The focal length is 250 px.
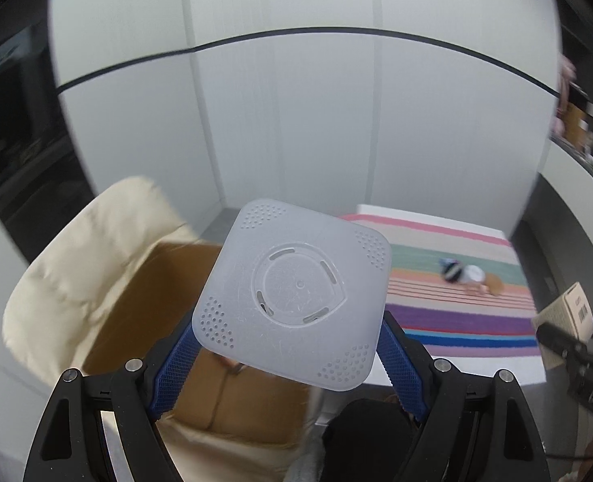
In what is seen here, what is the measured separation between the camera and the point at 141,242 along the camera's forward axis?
47.3 centimetres

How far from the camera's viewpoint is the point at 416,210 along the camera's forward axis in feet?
3.838

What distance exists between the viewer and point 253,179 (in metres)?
1.365

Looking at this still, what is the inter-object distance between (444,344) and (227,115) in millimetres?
1294

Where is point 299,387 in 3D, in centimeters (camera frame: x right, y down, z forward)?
(0.8, 26.7, 40.2)

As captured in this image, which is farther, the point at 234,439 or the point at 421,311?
the point at 421,311

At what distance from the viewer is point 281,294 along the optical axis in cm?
9.9

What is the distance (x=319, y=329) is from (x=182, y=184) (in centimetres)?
124.2

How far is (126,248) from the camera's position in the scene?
45.1 centimetres

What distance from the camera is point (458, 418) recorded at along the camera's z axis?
0.045 meters

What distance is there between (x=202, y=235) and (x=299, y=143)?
750mm

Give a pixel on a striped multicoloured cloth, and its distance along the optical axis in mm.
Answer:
(458, 311), 454 mm

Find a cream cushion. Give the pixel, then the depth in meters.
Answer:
(86, 258), 0.363 meters

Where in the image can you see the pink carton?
(572, 311)

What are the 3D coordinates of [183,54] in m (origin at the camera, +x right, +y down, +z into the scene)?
(-0.534, -0.916, 0.864)

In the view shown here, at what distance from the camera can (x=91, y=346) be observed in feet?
0.761

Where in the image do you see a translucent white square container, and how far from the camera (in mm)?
(294, 291), 100 mm

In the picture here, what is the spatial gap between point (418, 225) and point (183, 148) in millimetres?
1085

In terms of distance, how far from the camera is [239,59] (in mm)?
905

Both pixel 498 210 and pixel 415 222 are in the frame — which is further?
pixel 498 210

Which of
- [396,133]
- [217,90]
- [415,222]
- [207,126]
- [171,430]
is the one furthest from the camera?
[207,126]

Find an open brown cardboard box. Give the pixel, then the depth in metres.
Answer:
(159, 299), 0.403 metres
